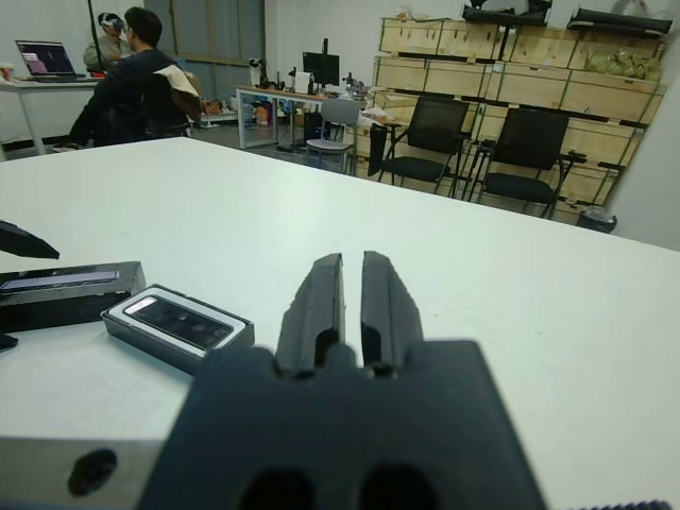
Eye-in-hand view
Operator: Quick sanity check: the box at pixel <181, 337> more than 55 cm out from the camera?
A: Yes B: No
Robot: B
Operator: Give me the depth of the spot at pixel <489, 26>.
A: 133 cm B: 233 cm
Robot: B
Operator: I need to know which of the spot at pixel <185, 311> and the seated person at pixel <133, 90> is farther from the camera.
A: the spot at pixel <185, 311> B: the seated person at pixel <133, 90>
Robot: B
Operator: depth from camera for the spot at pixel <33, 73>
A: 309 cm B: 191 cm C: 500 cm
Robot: B
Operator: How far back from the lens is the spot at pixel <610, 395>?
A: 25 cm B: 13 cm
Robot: A
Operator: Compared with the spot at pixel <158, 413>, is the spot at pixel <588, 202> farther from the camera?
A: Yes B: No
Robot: A
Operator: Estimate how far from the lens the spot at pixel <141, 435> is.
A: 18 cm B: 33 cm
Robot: A
